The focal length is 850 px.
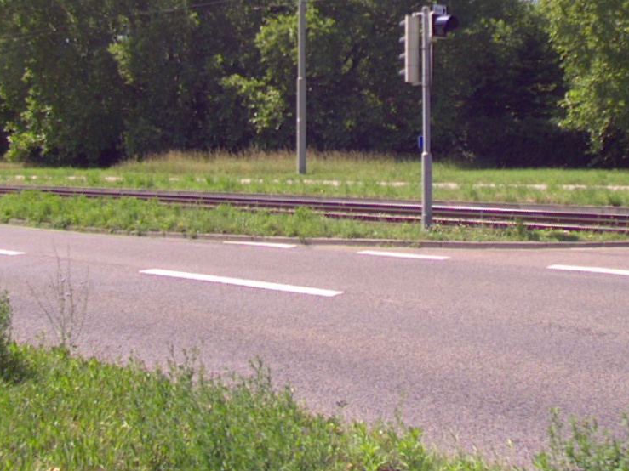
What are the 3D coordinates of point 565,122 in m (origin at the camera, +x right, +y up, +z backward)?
(12.75, 5.62, -42.96)

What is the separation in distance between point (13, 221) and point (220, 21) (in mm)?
32591

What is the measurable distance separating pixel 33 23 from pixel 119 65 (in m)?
7.04

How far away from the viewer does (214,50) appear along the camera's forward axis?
50.6 meters

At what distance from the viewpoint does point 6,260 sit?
39.7 ft

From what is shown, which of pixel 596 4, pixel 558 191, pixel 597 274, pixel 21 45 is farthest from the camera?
pixel 21 45

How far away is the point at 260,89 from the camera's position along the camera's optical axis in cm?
4668

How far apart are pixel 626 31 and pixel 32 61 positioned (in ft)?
104

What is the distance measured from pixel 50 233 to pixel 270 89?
1157 inches

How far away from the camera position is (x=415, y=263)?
37.8 ft

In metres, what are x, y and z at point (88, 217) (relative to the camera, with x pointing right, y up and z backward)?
(-4.71, 0.39, -17.67)

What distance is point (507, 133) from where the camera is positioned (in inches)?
1999

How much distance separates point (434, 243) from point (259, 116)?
108 feet

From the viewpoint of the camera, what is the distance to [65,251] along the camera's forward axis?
44.0ft

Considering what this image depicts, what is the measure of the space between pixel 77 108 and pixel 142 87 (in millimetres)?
4165

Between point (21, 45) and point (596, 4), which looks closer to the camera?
point (596, 4)

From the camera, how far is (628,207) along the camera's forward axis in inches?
758

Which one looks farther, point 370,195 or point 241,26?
point 241,26

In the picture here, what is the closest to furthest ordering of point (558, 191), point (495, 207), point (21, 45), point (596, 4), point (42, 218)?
1. point (42, 218)
2. point (495, 207)
3. point (558, 191)
4. point (596, 4)
5. point (21, 45)

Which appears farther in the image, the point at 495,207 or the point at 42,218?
the point at 495,207

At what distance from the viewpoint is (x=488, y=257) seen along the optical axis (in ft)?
39.3

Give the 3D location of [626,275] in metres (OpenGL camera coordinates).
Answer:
(3.64, -0.45, -10.09)

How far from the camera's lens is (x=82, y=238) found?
16.4 meters
